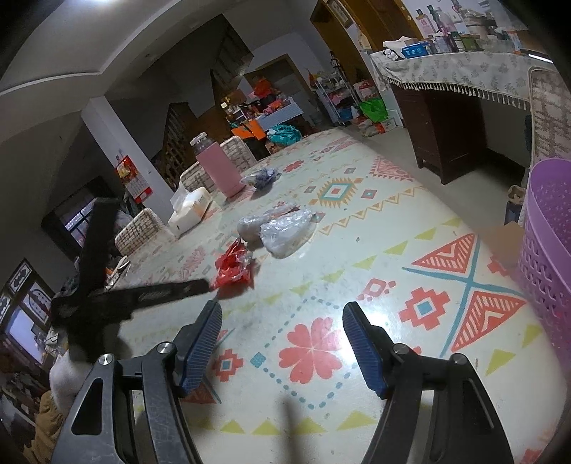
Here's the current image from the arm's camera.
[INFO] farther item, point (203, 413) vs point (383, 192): point (383, 192)
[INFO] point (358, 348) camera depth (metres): 0.087
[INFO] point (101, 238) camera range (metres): 0.134
